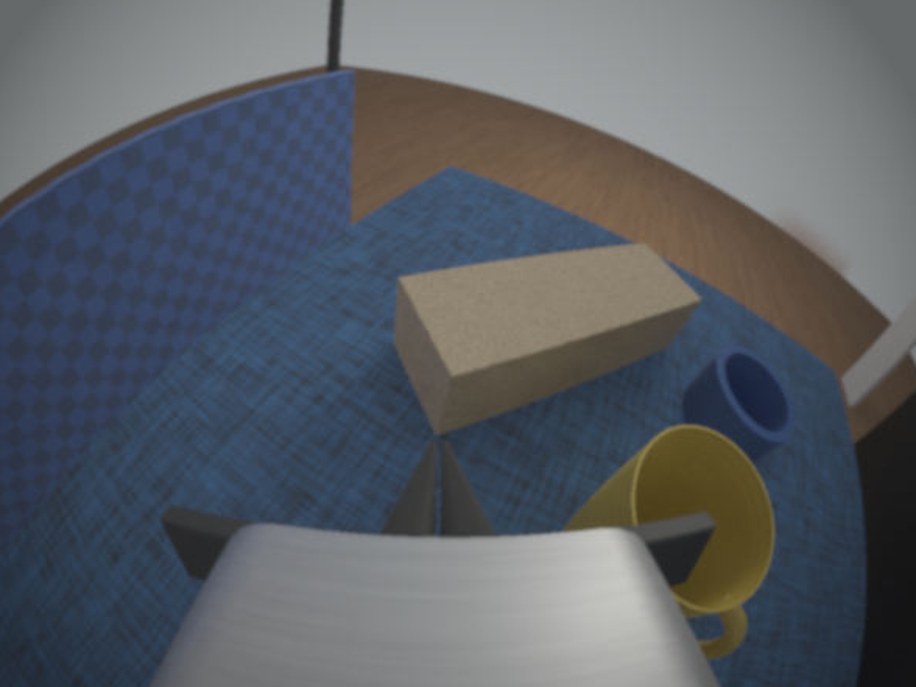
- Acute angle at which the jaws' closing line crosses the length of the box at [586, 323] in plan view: 24°
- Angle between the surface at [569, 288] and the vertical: 90°
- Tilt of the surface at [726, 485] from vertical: 2°
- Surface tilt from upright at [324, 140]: 0°
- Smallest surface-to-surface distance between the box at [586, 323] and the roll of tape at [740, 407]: 0.04 metres
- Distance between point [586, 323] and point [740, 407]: 0.21 metres
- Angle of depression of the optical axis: 48°
